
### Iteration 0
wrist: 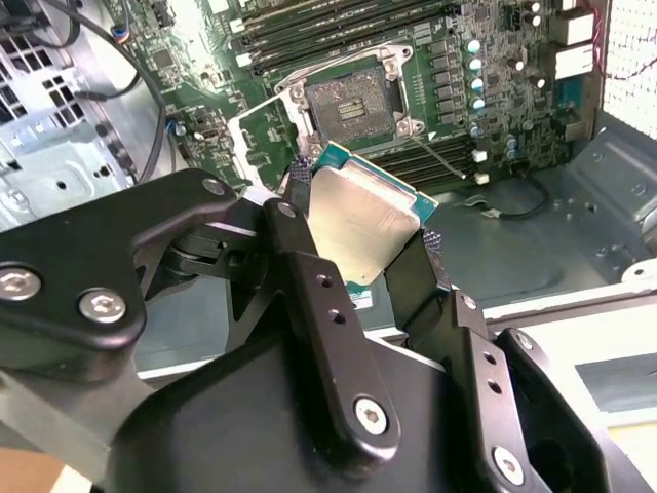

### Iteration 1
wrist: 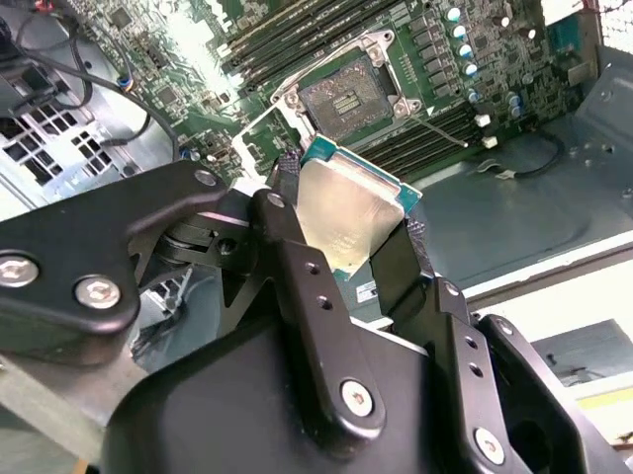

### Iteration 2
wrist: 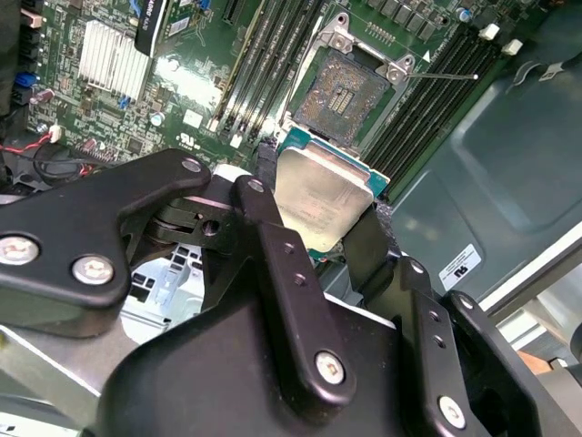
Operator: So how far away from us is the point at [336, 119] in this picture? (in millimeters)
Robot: 280 mm
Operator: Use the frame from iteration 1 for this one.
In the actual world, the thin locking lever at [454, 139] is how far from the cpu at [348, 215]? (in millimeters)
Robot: 212 mm
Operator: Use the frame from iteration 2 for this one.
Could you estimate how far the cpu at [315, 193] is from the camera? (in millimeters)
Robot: 155 mm
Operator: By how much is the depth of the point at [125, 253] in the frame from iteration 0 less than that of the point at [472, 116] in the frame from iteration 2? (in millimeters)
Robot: 202 mm
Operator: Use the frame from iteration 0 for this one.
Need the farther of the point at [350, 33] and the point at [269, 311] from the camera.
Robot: the point at [350, 33]
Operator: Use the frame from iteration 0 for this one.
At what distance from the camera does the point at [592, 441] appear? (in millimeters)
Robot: 84 mm
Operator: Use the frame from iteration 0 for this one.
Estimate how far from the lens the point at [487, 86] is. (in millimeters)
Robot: 297 mm
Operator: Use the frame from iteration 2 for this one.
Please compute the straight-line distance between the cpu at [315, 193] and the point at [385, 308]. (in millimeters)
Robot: 60 mm
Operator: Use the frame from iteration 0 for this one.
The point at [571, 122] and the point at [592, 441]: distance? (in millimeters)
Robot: 272 mm
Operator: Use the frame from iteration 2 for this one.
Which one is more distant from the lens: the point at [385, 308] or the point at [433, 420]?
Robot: the point at [385, 308]
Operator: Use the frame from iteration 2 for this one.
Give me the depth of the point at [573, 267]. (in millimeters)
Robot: 165 mm
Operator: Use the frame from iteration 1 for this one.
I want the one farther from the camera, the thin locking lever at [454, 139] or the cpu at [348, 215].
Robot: the thin locking lever
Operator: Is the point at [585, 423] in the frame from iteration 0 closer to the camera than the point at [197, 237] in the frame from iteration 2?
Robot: yep
